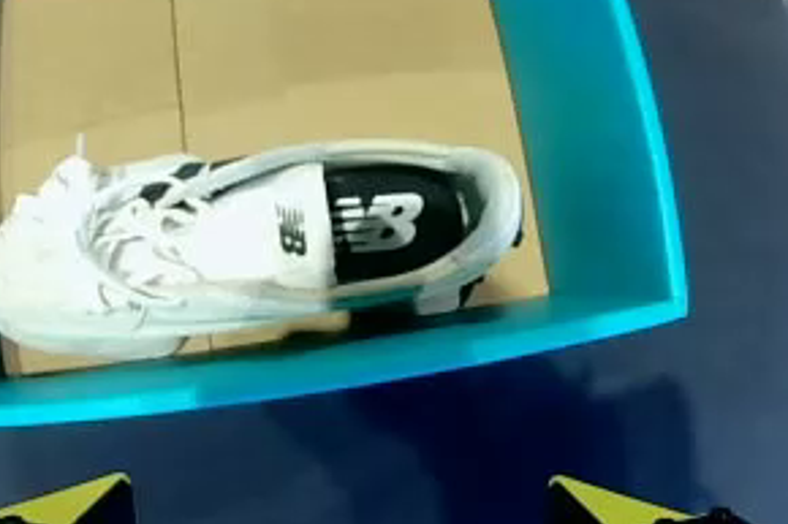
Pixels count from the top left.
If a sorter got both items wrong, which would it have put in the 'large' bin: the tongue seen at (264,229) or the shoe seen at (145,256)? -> the tongue
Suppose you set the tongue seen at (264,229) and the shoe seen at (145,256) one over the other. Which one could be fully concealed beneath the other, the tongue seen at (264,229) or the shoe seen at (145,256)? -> the tongue
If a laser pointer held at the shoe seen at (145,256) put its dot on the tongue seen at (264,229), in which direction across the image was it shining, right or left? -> right
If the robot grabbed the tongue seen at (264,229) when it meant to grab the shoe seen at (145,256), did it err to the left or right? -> right
